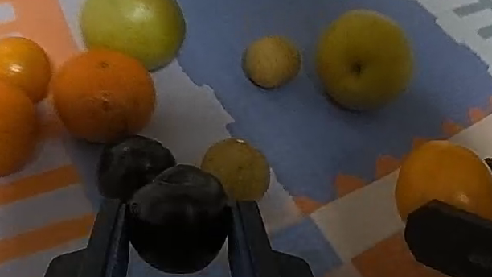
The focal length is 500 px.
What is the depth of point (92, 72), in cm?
19.0
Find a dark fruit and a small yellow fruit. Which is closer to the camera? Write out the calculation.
Dark fruit: at (176, 219), depth ≈ 11.5 cm
Small yellow fruit: at (270, 63), depth ≈ 23.1 cm
Compare the depths: 11.5 < 23.1
Closer to the camera: dark fruit
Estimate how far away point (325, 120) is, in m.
0.232
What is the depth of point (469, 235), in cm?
11.0
